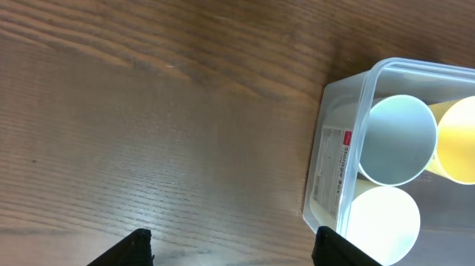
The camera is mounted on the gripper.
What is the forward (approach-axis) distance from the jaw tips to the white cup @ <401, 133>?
16.4 centimetres
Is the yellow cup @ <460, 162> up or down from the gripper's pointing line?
down
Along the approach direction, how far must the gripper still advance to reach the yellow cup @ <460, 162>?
14.0 centimetres
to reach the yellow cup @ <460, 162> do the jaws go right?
yes
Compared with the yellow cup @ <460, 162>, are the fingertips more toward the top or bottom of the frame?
bottom
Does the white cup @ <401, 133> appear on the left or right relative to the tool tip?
right
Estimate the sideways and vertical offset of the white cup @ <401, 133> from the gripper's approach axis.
right: 16.6 centimetres; down: 2.9 centimetres
